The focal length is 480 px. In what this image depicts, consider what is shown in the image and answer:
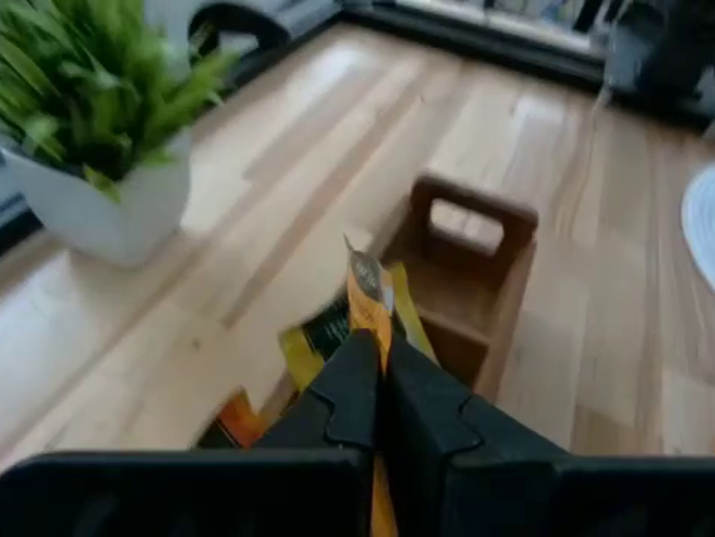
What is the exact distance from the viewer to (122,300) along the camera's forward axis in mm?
262

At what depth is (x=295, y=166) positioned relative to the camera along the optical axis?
37.1 cm

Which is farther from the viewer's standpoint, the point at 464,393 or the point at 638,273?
the point at 638,273

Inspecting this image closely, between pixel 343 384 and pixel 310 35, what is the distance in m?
0.535

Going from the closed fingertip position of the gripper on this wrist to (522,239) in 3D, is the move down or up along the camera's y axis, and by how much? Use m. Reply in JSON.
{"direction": "up", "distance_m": 0.036}

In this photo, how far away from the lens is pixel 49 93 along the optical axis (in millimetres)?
189

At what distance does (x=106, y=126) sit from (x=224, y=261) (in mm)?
113

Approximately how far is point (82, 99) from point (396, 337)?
170 mm

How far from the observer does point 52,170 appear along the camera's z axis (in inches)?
8.59

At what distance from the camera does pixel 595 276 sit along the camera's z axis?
32.7 cm

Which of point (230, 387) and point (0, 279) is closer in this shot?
point (230, 387)

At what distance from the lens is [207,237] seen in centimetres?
30.4

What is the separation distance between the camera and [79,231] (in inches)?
9.95

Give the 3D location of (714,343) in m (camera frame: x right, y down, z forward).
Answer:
(0.216, 0.046, 0.298)

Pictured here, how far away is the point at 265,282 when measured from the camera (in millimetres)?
285

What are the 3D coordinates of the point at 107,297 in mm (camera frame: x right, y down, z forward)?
(-138, 16, 261)

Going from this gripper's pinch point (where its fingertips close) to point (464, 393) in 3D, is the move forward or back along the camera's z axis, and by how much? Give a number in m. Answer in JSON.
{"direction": "back", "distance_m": 0.035}

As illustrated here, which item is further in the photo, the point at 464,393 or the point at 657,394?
the point at 657,394

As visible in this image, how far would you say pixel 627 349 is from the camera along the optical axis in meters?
0.286

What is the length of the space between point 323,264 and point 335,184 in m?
0.086

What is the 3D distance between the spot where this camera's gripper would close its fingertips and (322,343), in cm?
7.4

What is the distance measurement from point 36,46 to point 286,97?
284 mm

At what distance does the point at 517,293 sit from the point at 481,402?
177 millimetres

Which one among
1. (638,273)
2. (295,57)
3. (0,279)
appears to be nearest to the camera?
(0,279)

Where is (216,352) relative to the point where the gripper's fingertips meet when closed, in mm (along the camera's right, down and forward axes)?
(-79, 24, 137)

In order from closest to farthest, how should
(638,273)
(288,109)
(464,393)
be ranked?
1. (464,393)
2. (638,273)
3. (288,109)

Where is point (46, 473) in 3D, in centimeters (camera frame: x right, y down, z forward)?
(-2.2, 1.4, 3.2)
